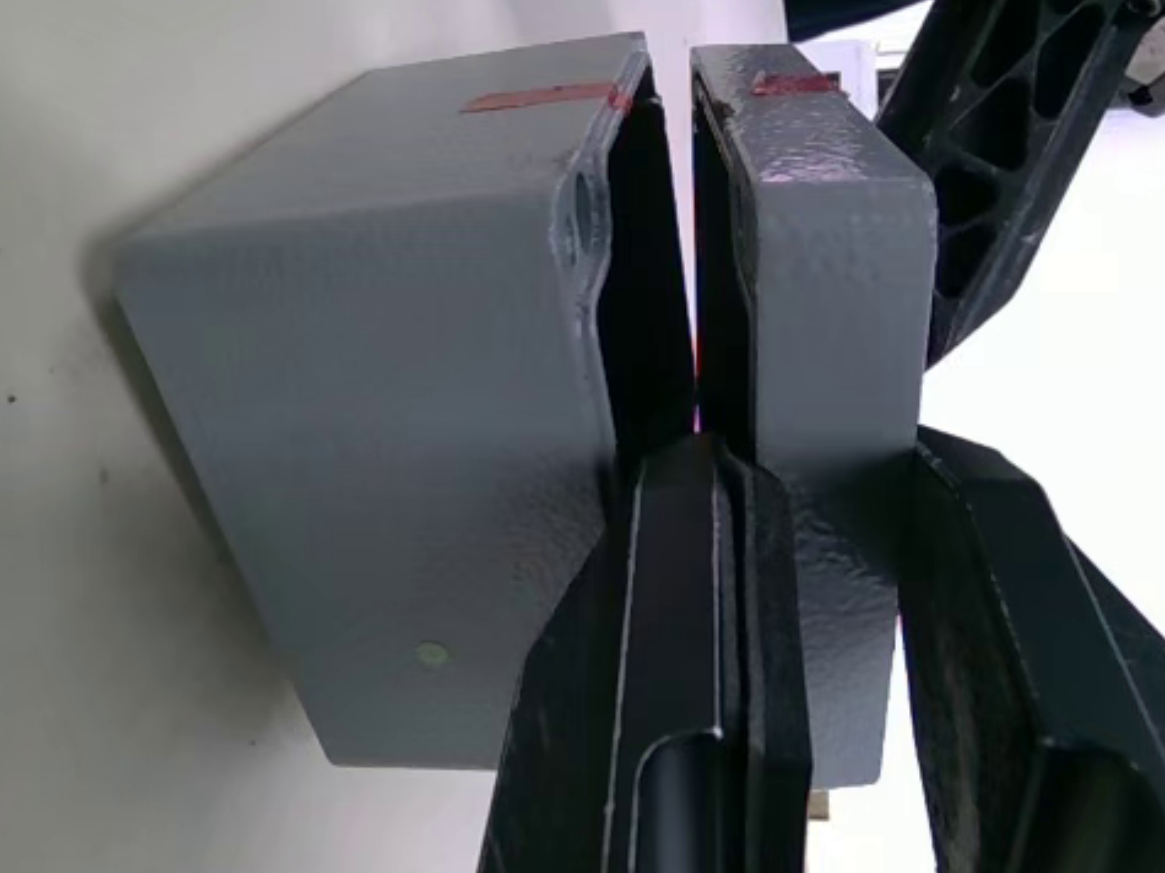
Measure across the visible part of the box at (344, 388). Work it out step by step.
Physical size ≈ 4.2 cm
Edge pixels: (149, 373), (609, 410)
Apparent size = sqrt((609 - 149)^2 + (410 - 373)^2) = 461 px
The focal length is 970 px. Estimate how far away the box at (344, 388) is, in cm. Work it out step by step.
Depth = focal length * physical size / apparent size = 970 * 4.2 / 461 = 8.8 cm
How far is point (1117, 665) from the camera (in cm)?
6.2
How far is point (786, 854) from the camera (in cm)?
6.2
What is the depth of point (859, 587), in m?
0.094
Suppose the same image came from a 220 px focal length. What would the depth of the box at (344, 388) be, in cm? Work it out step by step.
Depth = focal length * physical size / apparent size = 220 * 4.2 / 461 = 2.0 cm
